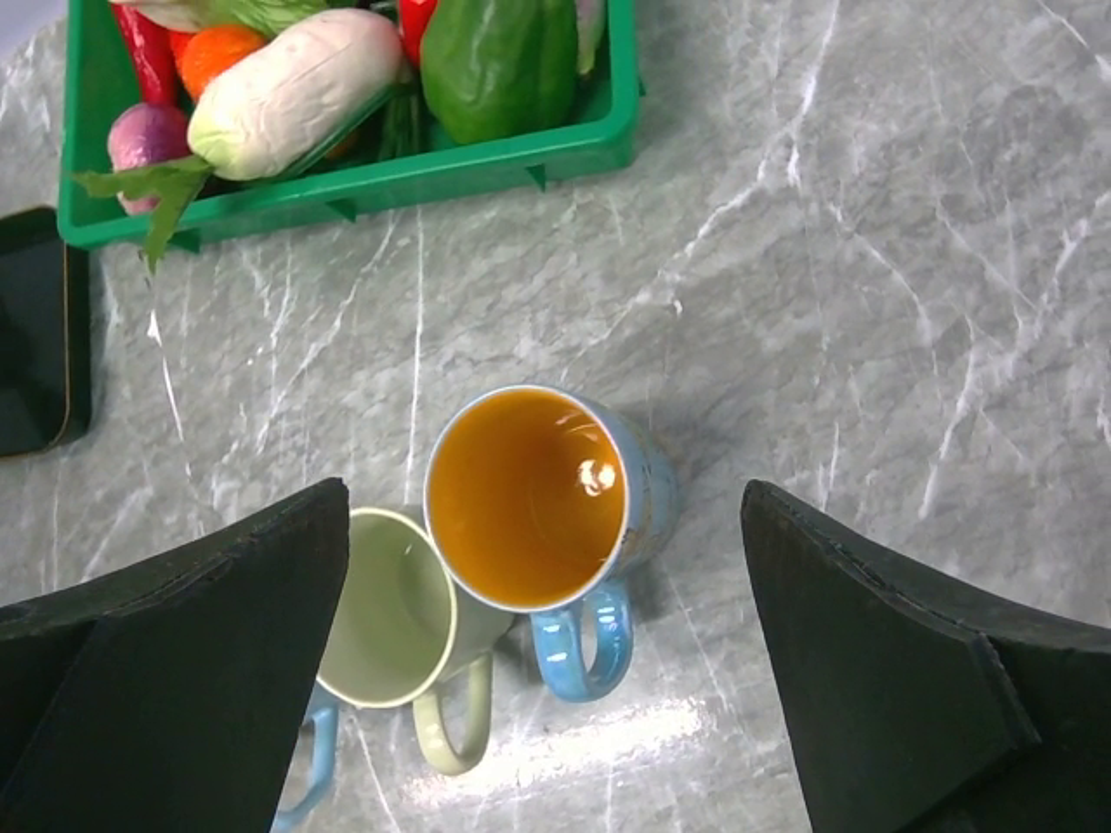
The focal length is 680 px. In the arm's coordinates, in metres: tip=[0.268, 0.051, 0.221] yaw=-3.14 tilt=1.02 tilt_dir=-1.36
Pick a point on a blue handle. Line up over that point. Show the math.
Blue handle: at (558, 629)
Spot straight below the gripper: (700, 493)
Gap right in the picture ≈ -0.038 m
Gap up in the picture ≈ -0.051 m
Picture right, in the arm's axes = (cos(yaw), sin(yaw)) = (cos(-3.14), sin(-3.14)) = (-1.000, -0.002)
Picture up, in the arm's axes = (-sin(yaw), cos(yaw)) = (0.002, -1.000)
Move = gap right * picture right + gap up * picture up = -0.038 * (-1.000, -0.002) + (-0.051) * (0.002, -1.000) = (0.038, 0.051) m
Goal = tip + move = (0.268, 0.051) + (0.038, 0.051) = (0.306, 0.102) m
Distance to move = sqrt(0.038^2 + 0.051^2) = 0.064 m
Lined up already (within 0.02 m)? 0.064 >= 0.02, so no
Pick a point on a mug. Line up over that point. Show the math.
Mug: at (549, 495)
Spot straight below the gripper: (700, 493)
Gap right in the picture ≈ -0.078 m
Gap up in the picture ≈ -0.001 m
Picture right, in the arm's axes = (cos(yaw), sin(yaw)) = (cos(-3.14), sin(-3.14)) = (-1.000, -0.002)
Picture up, in the arm's axes = (-sin(yaw), cos(yaw)) = (0.002, -1.000)
Move = gap right * picture right + gap up * picture up = -0.078 * (-1.000, -0.002) + (-0.001) * (0.002, -1.000) = (0.078, 0.001) m
Goal = tip + move = (0.268, 0.051) + (0.078, 0.001) = (0.346, 0.052) m
Distance to move = sqrt(0.078^2 + 0.001^2) = 0.078 m
Lined up already (within 0.02 m)? 0.078 >= 0.02, so no
